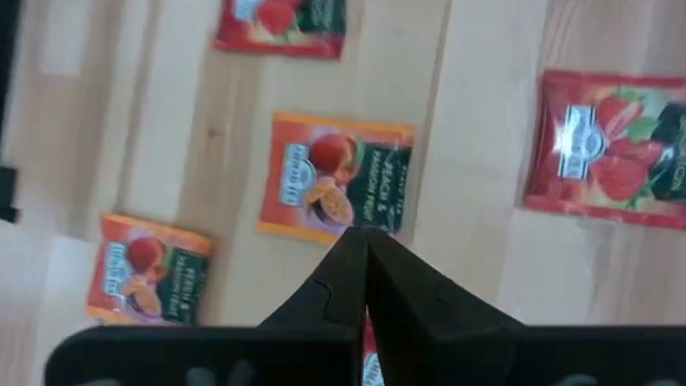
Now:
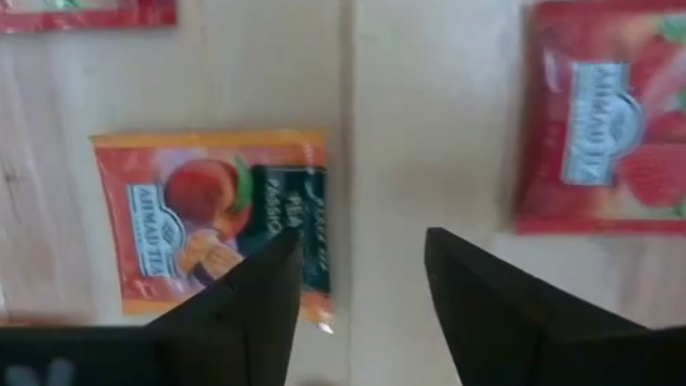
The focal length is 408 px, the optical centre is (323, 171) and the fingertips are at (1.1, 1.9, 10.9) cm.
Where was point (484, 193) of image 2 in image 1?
[508, 178]
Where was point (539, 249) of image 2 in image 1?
[541, 221]
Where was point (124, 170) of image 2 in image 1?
[288, 134]
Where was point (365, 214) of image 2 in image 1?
[431, 181]
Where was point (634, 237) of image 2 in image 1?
[602, 220]
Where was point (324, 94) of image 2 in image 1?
[417, 107]
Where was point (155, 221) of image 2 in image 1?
[298, 167]
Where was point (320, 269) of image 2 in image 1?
[396, 212]
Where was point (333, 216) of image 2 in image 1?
[410, 180]
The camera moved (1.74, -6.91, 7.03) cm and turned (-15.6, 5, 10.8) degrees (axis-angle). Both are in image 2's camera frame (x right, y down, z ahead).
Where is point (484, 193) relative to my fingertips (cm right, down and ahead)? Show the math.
Match in image 1: (508, 178)
Lens distortion: small
Corrected for the turn = (508, 178) rotated by (15.6, -5, -10.8) degrees = (461, 34)
Parallax in y = 34 - 193 = -159 px
Pixels from centre = 34 - 171 = -137 px
Depth = (focal length × move down - pixels from centre × move ahead) / parallax = (408 × (-6.91) - (-137) × 7.03) / (-159) = (-2819.28 - (-963.11)) / (-159) = -1856.17 / (-159) = 11.7 cm
Right of the camera = (x - centre x) × depth / focal length = (484 - 323) × 11.7 / 408 = 4.6 cm
Down from the camera = (y - centre y) × depth / focal length = (193 - 171) × 11.7 / 408 = 0.6 cm
From the fingertips = (right, down, depth) - fingertips = (4.6, 0.6, 11.7) - (1.1, 1.9, 10.9) = (3.5, -1.3, 0.8) cm
Between the fingers? maybe
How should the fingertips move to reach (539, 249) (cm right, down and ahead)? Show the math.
Match in image 1: (541, 221)
Lens distortion: small
Corrected for the turn = (541, 221) rotated by (15.6, -5, -10.8) degrees = (495, 72)
Parallax in y = 72 - 249 = -177 px
Pixels from centre = 72 - 171 = -99 px
Depth = (focal length × move down - pixels from centre × move ahead) / parallax = (408 × (-6.91) - (-99) × 7.03) / (-177) = (-2819.28 - (-695.97)) / (-177) = -2123.31 / (-177) = 12.0 cm
Right of the camera = (x - centre x) × depth / focal length = (539 - 323) × 12.0 / 408 = 6.4 cm
Down from the camera = (y - centre y) × depth / focal length = (249 - 171) × 12.0 / 408 = 2.3 cm
From the fingertips = (right, down, depth) - fingertips = (6.4, 2.3, 12.0) - (1.1, 1.9, 10.9) = (5.3, 0.4, 1.1) cm
Between the fingers? no
